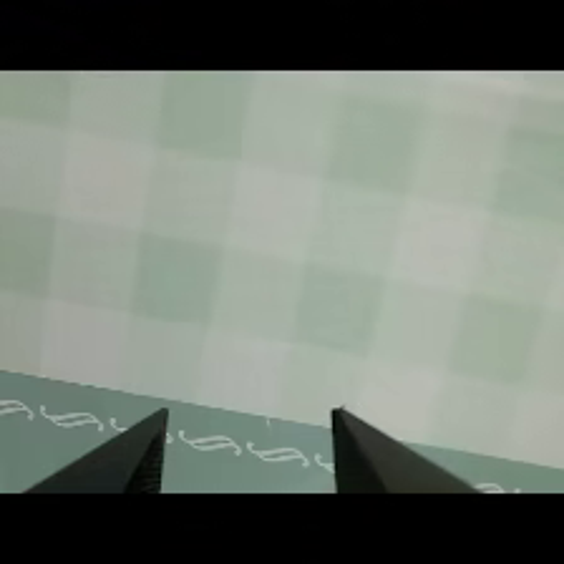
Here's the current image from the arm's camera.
Give me the depth of the surface at x=444, y=149. Tell me briefly.
The depth is 27.8 cm.
What is the distance between the camera and the surface at x=107, y=477? Tell me briefly.
It's 13.9 cm away.
So how far away from us is the surface at x=517, y=207 in this picture? Tell me briefly.
Roughly 28.2 cm from the viewpoint.
Could you work out the distance between the surface at x=200, y=441 and the surface at x=517, y=207? Tell me briefly.
I get 19.7 cm.
Distance from camera to the surface at x=157, y=169: does it exceed 60 cm?
No.
How far is the surface at x=444, y=149 away from the surface at x=295, y=265? Tell me briefly.
It's about 9.0 cm.
How far into the scene is the surface at x=295, y=265, counting from the camera? Tell me briefly.
Roughly 28.8 cm.
I'd like the distance from the camera to the surface at x=263, y=472. Tell me briefly.
I'd estimate 30.5 cm.
